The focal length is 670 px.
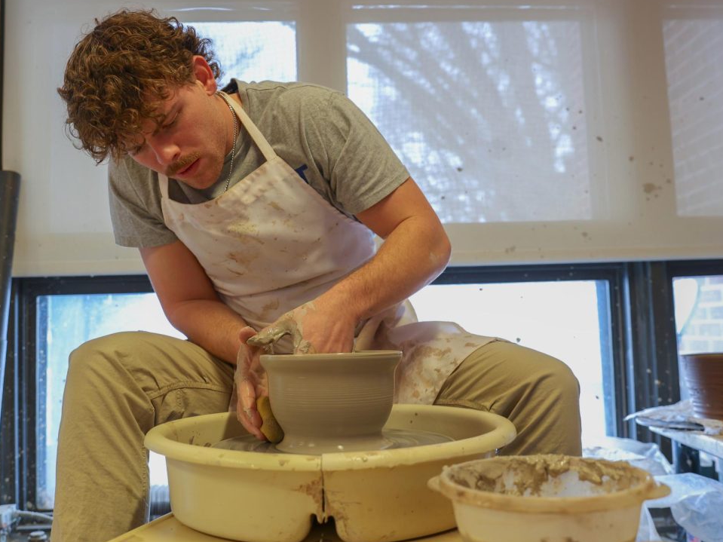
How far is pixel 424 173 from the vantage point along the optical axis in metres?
2.15

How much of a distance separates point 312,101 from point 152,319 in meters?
1.22

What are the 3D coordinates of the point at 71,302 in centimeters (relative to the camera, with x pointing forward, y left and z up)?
(220, 98, -11)

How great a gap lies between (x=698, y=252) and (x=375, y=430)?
1659 millimetres

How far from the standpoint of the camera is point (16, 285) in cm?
211

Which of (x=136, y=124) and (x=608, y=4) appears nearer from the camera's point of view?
(x=136, y=124)

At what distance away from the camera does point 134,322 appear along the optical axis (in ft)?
7.30

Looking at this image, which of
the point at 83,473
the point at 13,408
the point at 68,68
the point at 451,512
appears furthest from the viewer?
the point at 13,408

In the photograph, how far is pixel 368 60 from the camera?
2.17 meters

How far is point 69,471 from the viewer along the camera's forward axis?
1.02m

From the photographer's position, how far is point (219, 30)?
7.06ft

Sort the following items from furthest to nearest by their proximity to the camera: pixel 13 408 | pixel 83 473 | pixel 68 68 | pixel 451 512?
pixel 13 408
pixel 68 68
pixel 83 473
pixel 451 512

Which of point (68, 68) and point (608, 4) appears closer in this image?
point (68, 68)

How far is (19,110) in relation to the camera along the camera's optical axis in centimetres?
208

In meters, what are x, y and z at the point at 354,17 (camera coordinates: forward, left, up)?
(2.17, 0.02, 0.82)

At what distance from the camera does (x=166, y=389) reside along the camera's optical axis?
3.85 feet

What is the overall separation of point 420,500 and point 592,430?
66.9 inches

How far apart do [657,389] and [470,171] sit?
957 millimetres

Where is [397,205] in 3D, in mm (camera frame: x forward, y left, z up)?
(1219, -65, 119)

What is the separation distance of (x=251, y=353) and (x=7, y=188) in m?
1.35

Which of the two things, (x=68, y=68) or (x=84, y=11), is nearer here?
(x=68, y=68)

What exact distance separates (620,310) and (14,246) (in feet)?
6.55

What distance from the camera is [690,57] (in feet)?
7.43
